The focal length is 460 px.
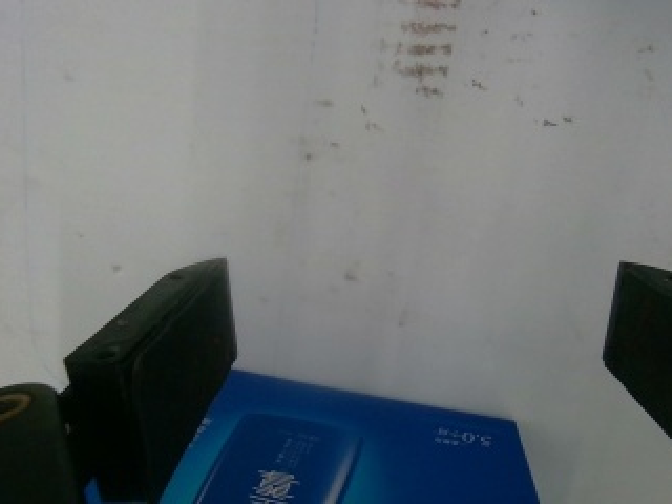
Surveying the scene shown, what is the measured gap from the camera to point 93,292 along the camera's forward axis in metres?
0.320

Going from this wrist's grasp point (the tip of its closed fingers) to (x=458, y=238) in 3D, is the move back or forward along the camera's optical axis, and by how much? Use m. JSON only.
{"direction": "forward", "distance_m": 0.150}

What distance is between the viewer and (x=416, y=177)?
0.261 m

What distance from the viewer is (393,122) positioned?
0.845 feet

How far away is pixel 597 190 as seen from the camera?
242 millimetres

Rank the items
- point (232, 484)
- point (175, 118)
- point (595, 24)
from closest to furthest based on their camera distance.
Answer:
point (232, 484) < point (595, 24) < point (175, 118)

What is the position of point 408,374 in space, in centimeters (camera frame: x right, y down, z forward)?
(4.6, 7.8, 28.5)

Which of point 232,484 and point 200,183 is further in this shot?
point 200,183

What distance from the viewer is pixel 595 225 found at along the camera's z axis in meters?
0.246

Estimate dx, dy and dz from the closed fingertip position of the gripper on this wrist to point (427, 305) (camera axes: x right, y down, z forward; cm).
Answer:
(3.7, 2.5, 16.2)

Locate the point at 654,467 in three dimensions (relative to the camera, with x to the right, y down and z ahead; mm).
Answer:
(199, 135, 267)

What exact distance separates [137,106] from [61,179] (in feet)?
0.238

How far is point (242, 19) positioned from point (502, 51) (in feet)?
0.482

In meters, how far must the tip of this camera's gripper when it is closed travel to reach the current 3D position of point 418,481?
0.149

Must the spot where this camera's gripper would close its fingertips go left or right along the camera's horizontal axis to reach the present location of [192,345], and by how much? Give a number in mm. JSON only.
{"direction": "left", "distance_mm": 44}

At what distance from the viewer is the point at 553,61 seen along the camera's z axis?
23.5cm

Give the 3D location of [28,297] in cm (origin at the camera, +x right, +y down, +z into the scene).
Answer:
(-21.1, 3.1, 33.1)

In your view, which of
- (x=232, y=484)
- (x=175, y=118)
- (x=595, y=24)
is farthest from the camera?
(x=175, y=118)

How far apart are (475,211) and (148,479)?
0.739 ft

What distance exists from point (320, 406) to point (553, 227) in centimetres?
17.2

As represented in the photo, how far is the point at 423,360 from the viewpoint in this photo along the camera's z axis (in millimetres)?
282

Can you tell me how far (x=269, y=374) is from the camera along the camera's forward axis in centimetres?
30.5

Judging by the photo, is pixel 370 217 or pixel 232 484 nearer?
pixel 232 484

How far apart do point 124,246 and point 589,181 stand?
28.7 cm

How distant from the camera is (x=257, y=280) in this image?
11.55 inches

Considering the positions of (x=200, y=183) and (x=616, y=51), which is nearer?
(x=616, y=51)

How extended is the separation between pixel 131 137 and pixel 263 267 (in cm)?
11.4
